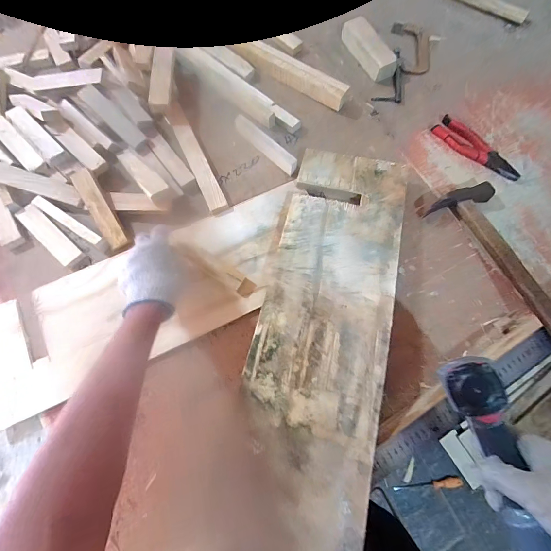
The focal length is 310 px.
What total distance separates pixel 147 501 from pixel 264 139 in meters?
0.653

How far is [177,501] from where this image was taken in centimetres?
45.3

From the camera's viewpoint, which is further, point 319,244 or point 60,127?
point 60,127

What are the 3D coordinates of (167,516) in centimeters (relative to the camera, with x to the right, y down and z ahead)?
(-15.9, 35.4, 45.0)

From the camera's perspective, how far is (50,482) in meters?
0.233

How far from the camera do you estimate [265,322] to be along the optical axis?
484 millimetres

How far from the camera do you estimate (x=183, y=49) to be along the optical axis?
69.4cm

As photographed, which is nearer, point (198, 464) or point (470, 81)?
point (198, 464)

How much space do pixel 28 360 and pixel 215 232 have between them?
371 mm

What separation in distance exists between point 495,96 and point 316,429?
2.657 feet

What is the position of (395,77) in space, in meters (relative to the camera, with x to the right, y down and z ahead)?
(0.275, -0.452, 0.699)

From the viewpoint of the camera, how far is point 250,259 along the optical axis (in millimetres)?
551

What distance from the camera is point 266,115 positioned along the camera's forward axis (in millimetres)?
624

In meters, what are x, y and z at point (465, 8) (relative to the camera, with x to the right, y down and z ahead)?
(0.479, -0.672, 0.772)

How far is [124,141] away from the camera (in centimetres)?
60.2

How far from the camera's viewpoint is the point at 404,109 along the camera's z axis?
68.4 centimetres

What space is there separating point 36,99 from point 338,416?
825mm

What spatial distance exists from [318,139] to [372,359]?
45.5cm

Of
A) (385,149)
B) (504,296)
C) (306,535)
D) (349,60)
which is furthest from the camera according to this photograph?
(349,60)

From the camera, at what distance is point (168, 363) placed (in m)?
0.500

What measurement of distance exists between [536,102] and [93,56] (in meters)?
0.982

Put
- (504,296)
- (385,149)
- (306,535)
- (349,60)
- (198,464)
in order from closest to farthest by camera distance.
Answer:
(306,535) < (198,464) < (504,296) < (385,149) < (349,60)

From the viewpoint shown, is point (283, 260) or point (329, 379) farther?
point (283, 260)
